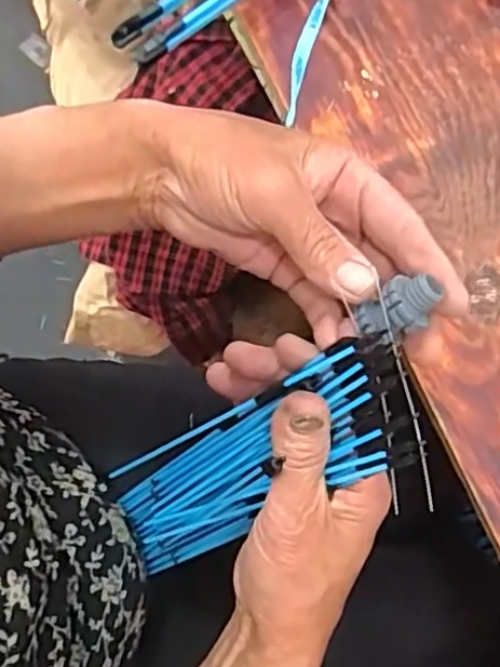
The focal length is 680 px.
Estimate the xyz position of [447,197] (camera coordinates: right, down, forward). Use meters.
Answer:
(0.117, -0.078, 0.390)

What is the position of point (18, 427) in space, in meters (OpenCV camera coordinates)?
(-0.146, 0.064, 0.469)

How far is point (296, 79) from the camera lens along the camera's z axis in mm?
415

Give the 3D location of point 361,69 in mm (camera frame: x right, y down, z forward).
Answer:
(71, -157, 418)

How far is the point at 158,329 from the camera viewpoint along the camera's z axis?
900 mm

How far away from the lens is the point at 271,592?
11.49 inches

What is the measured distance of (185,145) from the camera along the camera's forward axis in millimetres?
298

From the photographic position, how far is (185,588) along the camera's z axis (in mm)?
536

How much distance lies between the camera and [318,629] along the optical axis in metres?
0.293

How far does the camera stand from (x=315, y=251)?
0.941 ft

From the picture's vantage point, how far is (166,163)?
1.019 ft

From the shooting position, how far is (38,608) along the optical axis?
351 mm
